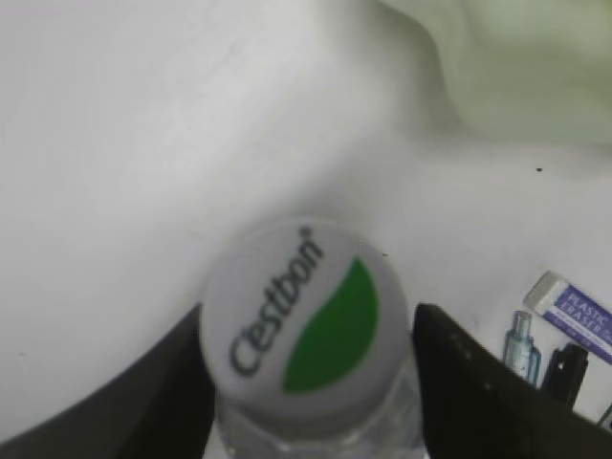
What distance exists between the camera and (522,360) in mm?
224

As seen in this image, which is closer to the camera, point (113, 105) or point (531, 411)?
point (531, 411)

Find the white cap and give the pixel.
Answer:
[301,320]

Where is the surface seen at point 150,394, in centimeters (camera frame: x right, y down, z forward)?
(-2.5, 3.0, 7.8)

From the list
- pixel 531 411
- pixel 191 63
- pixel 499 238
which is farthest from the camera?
pixel 499 238

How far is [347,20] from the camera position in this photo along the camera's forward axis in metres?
0.20

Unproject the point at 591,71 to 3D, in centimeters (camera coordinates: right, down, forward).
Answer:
(11.5, -5.7, 19.1)

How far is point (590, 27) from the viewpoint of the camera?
19.6 centimetres

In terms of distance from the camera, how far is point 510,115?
6.60 inches

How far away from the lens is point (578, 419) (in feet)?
0.23

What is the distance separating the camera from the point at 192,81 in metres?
0.20

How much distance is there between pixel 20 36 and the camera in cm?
19.4

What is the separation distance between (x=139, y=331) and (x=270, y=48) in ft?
0.47

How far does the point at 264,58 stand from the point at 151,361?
143mm

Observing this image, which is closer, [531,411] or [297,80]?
[531,411]

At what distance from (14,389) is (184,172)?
0.14 metres

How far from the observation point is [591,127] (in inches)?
6.46
